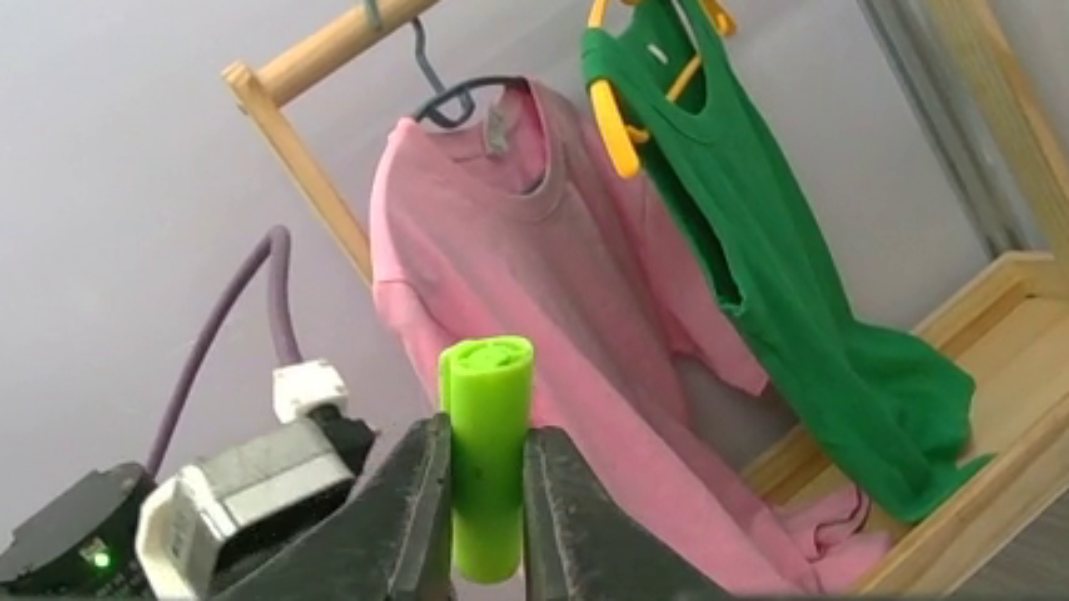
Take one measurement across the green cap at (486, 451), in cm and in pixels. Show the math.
Actual span ≈ 3.7 cm
Endpoints: (486, 339), (486, 582)
Span in pixels = 582 - 339 = 243 px
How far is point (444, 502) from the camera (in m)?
0.12
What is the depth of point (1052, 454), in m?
0.72
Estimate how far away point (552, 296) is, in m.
0.66
